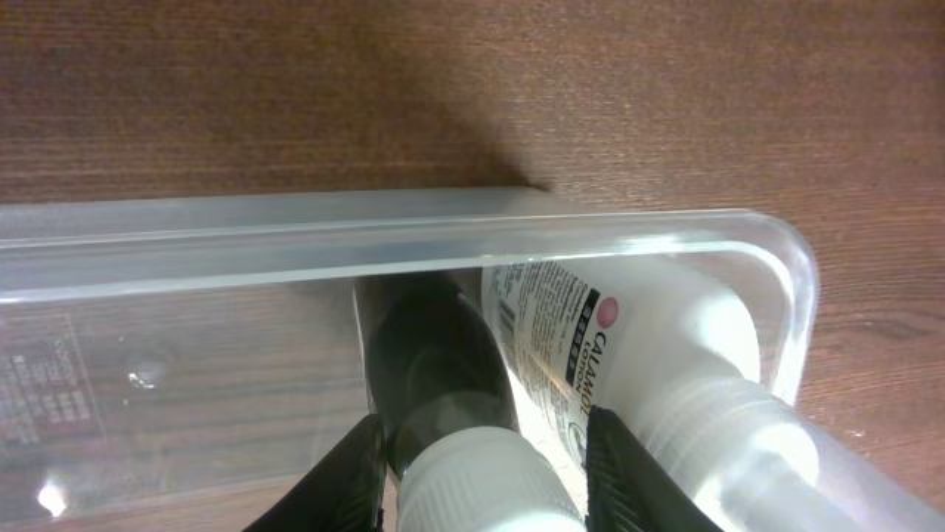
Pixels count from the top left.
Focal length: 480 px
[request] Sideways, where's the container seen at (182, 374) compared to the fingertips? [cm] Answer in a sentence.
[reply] The lateral offset of the container seen at (182, 374) from the gripper fingertips is 10.1 cm left.
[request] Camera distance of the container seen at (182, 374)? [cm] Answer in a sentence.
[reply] The distance from the camera to the container seen at (182, 374) is 16.8 cm.
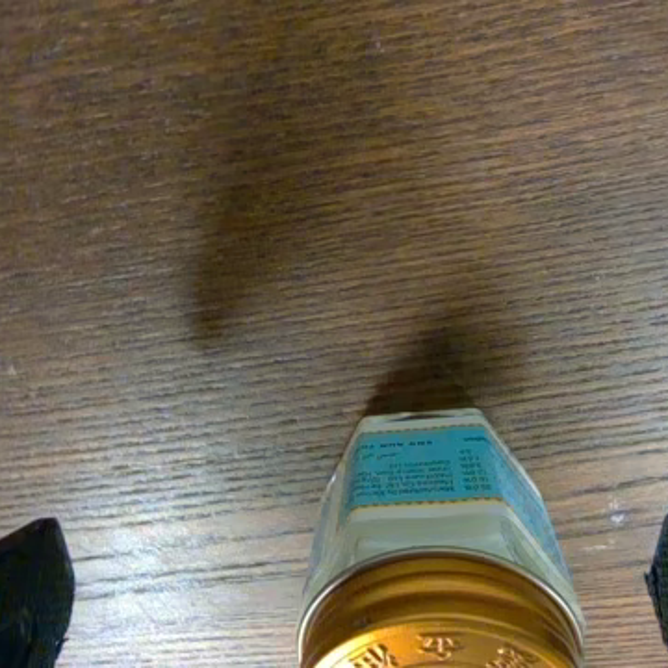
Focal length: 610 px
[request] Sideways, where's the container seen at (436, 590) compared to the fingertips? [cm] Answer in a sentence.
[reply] The lateral offset of the container seen at (436, 590) from the gripper fingertips is 1.0 cm right.
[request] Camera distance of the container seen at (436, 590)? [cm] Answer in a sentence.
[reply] The distance from the camera to the container seen at (436, 590) is 7.8 cm.
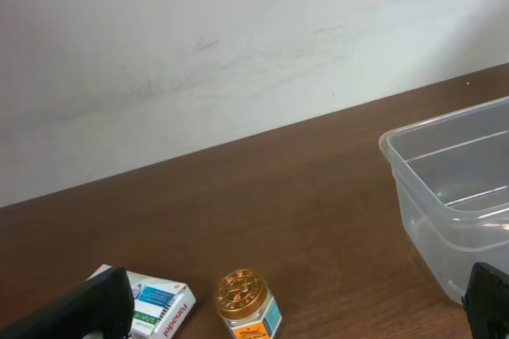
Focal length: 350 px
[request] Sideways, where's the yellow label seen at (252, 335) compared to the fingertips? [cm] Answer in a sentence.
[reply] The lateral offset of the yellow label seen at (252, 335) from the gripper fingertips is 3.7 cm left.
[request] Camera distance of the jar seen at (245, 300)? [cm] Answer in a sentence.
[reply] The distance from the camera to the jar seen at (245, 300) is 25.3 cm.
